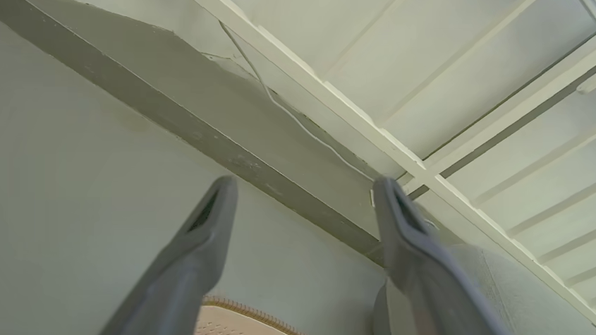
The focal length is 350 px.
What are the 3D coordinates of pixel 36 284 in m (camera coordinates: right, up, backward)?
(-0.332, -0.149, -0.418)

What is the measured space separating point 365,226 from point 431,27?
54.9 cm

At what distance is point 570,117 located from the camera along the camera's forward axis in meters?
0.961

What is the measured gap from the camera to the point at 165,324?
65 millimetres

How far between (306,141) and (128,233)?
0.543 m

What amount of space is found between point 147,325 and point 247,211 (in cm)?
68.7

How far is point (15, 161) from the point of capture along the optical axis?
0.488 metres

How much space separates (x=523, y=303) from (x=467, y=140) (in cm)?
41.8

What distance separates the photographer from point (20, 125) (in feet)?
1.725

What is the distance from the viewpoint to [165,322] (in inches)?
2.58

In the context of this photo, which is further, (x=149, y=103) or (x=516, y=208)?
(x=516, y=208)

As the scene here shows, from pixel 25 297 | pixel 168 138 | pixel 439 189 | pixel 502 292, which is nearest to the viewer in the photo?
pixel 25 297

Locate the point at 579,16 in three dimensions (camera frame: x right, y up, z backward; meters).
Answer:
(0.697, 0.375, -0.830)

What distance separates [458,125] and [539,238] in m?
0.452

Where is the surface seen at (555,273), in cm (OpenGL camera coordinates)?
(88.0, -36.5, -115.7)

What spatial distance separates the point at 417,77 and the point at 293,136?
0.399 m

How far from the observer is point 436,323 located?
0.066m

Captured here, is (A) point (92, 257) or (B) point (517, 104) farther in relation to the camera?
(B) point (517, 104)

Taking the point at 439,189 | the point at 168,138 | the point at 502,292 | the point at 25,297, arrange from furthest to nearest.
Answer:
the point at 439,189 → the point at 168,138 → the point at 502,292 → the point at 25,297

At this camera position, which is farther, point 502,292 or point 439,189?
point 439,189

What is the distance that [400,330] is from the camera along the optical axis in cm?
63.3

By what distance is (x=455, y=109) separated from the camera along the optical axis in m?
1.037

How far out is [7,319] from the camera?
37.7 centimetres
